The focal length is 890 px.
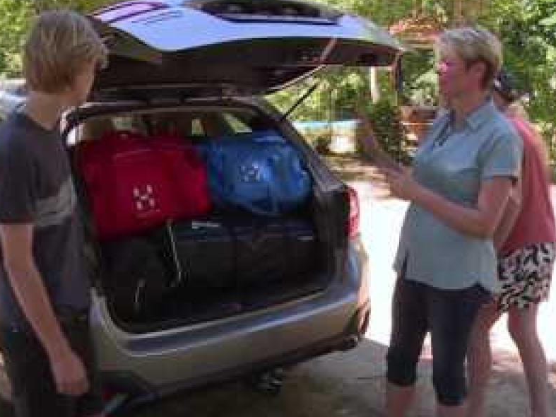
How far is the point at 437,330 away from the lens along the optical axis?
338 centimetres

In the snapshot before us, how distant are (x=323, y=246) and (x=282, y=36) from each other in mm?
1134

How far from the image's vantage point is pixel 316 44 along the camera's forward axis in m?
3.82

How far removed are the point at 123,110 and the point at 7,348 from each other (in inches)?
60.2

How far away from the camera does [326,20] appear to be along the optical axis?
3787mm

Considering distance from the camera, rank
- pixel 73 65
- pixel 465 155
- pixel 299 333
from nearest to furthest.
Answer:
pixel 73 65
pixel 465 155
pixel 299 333

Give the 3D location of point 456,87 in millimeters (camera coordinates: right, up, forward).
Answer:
(655, 446, 3303)

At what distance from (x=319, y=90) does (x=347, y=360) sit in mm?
14688

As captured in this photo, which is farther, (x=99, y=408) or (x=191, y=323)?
(x=191, y=323)

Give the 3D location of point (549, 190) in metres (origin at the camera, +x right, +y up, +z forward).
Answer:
(1.22, 0.08, 4.02)

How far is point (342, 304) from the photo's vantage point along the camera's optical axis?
4060mm

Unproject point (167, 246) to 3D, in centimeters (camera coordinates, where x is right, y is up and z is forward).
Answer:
(-47, -16, 381)

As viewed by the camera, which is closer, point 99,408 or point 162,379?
point 99,408

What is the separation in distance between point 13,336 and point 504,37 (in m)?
23.6

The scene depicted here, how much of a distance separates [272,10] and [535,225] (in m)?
1.47

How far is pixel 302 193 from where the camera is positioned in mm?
4225

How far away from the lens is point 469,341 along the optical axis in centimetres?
349

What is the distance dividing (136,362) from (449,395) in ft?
4.00

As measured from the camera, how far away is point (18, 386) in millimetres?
2660

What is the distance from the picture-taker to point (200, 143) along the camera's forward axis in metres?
4.19

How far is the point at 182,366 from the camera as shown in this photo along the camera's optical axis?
3557mm

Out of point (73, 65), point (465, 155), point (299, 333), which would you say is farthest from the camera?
point (299, 333)

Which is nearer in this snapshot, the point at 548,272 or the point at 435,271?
the point at 435,271
